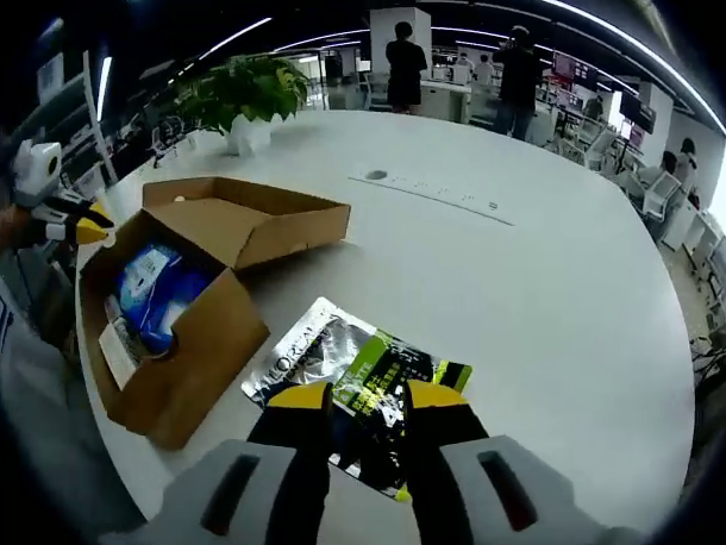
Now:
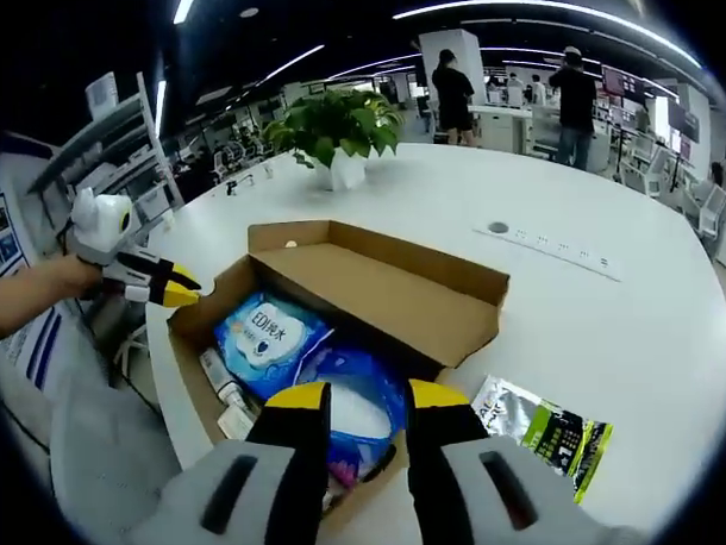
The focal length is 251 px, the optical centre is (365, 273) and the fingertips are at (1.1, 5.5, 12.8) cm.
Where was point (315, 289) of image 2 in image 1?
[178, 229]
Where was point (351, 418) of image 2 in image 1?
[169, 321]
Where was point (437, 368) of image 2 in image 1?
[222, 270]
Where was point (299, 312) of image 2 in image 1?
[169, 251]
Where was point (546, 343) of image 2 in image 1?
[395, 274]
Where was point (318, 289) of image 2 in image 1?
[179, 229]
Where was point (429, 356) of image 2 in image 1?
[223, 263]
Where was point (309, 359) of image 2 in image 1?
[161, 282]
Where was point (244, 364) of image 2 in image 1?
[129, 299]
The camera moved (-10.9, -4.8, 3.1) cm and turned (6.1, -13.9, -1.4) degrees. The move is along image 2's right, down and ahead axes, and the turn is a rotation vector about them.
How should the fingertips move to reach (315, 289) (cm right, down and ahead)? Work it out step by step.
In image 1: (178, 229)
Lens distortion: too large to triangulate
Depth by eye ≈ 23.8 cm
Right of the camera = (x − centre x) × depth / focal length = (315 − 365) × 23.8 / 251 = -4.7 cm
Down from the camera = (y − centre y) × depth / focal length = (289 − 273) × 23.8 / 251 = 1.5 cm
Offset = (right, down, depth) − fingertips = (-4.7, 1.5, 23.8) − (1.1, 5.5, 12.8) = (-5.8, -4.0, 11.0) cm
Would the fingertips close on that exact spot? no
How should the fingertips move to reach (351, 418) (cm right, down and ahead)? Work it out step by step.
In image 1: (169, 321)
Lens distortion: too large to triangulate
Depth by eye ≈ 17.2 cm
Right of the camera ≈ -1.0 cm
Down from the camera ≈ 11.3 cm
Offset = (right, down, depth) − fingertips = (-1.0, 11.3, 17.2) − (1.1, 5.5, 12.8) = (-2.1, 5.8, 4.4) cm
Would the fingertips close on that exact spot? no
